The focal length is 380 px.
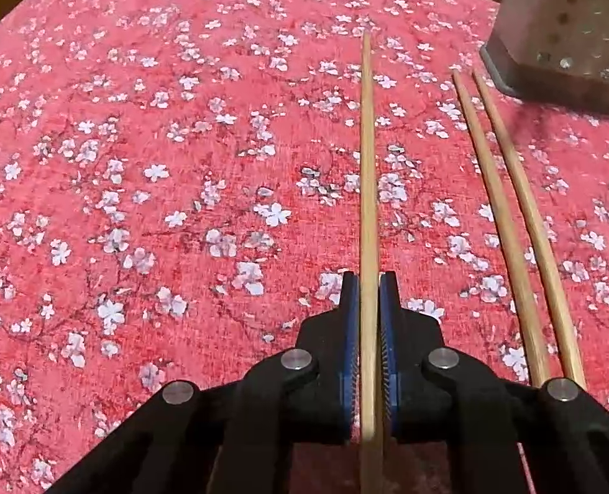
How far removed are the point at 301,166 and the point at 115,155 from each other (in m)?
0.088

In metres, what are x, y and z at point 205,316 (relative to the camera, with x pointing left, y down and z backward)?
(0.034, 0.024, -0.127)

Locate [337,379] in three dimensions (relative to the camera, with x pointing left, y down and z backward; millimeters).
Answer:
(-6, 28, -76)

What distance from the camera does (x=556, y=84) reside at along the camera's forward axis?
0.184 m

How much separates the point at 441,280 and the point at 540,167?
9.0 cm

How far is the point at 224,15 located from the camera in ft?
0.749

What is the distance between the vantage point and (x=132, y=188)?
0.500 feet

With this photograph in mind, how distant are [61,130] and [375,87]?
0.175 metres

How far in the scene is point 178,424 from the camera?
0.064m

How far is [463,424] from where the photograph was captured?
0.058 m

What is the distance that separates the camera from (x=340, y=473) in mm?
102

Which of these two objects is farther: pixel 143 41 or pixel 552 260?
pixel 143 41

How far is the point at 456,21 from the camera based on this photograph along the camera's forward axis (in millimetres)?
238

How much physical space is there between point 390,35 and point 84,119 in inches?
7.78

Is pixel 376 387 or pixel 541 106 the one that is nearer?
pixel 376 387

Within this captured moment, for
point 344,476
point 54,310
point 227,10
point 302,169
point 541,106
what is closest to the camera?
point 344,476

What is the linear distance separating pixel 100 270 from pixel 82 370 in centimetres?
3.9

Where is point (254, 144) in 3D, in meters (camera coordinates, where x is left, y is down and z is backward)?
(0.023, -0.045, -0.166)

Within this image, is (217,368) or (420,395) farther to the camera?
(217,368)

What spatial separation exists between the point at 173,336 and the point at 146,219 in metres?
0.050

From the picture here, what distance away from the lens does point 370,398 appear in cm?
10.7

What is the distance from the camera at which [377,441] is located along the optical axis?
4.10 inches

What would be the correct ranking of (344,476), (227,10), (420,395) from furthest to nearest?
(227,10) → (344,476) → (420,395)
